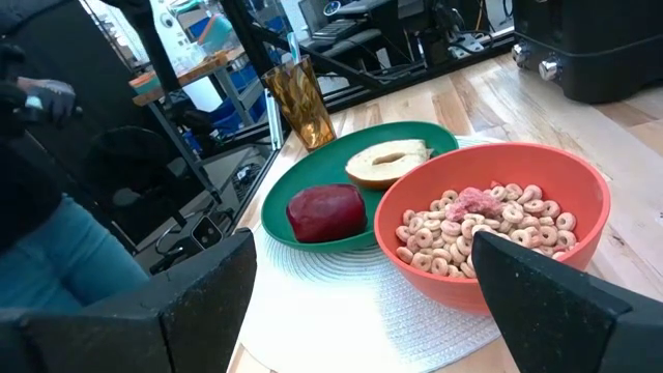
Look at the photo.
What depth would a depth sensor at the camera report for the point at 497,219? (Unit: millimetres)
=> 260
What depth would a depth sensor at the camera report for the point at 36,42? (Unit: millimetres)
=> 1917
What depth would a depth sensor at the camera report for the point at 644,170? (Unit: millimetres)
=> 303
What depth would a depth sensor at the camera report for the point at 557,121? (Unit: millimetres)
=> 418
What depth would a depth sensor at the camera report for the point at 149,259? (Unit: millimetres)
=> 2422
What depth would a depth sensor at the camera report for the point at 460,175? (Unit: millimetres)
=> 311
